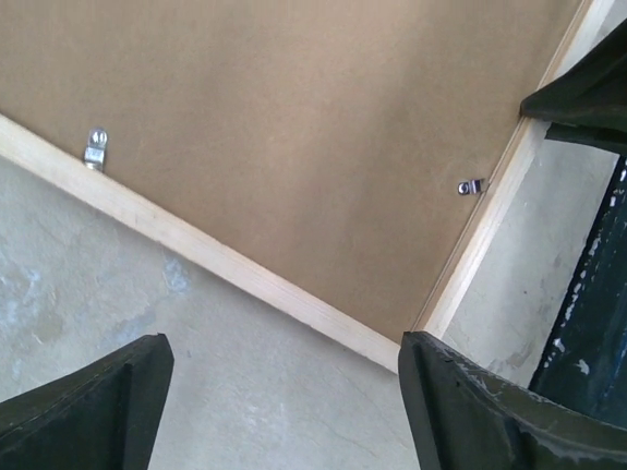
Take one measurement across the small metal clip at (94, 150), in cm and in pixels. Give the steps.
True size ≈ 1.9 cm
Edges: (92, 168), (98, 128)
Size in pixels = √((98 - 92)² + (168 - 128)²) = 40 px
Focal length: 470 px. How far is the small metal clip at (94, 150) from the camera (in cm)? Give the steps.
Depth = focal length × true size / size in pixels = 470 × 1.9 / 40 = 22.3 cm
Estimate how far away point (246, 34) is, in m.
0.234
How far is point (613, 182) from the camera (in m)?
0.334
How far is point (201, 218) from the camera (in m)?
0.235
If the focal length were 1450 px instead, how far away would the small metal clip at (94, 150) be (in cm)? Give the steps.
Depth = focal length × true size / size in pixels = 1450 × 1.9 / 40 = 68.9 cm
